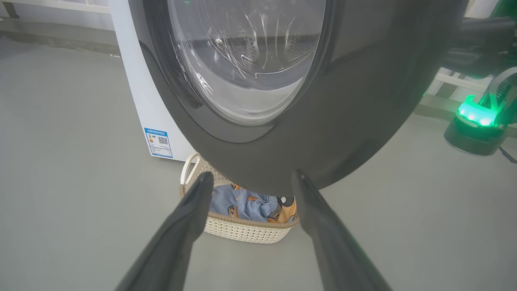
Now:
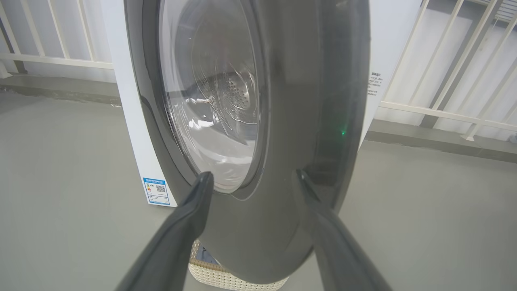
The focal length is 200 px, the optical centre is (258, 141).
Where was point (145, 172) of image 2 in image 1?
[147, 121]
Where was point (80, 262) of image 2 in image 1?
[85, 208]
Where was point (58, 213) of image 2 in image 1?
[61, 161]
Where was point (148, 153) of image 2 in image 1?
[148, 102]
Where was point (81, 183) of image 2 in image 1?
[83, 133]
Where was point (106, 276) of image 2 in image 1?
[111, 221]
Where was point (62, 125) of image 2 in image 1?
[60, 74]
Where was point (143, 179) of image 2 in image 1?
[145, 130]
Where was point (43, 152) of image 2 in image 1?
[42, 100]
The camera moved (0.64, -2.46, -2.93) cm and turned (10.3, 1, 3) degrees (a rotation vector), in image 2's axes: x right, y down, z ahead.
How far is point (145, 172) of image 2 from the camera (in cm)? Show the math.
Match in image 1: (147, 121)
Lens distortion: small
Corrected for the turn = (147, 121) rotated by (-10.3, -1, -3) degrees = (142, 163)
Shift in y = 163 - 172 = -9 px, too small to triangulate
Estimated depth ≈ 53.6 cm
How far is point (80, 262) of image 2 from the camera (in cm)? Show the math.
Match in image 1: (85, 208)
Lens distortion: too large to triangulate
Estimated depth ≈ 45.4 cm
